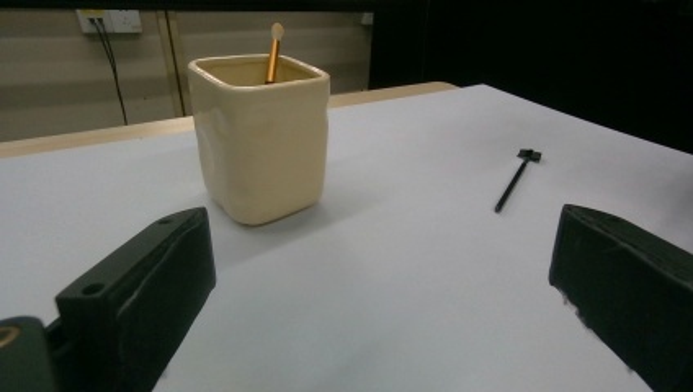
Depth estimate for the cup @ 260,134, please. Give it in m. about 0.231 metres
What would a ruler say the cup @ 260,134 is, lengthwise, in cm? about 13.6 centimetres
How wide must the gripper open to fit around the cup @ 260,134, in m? about 0.096 metres
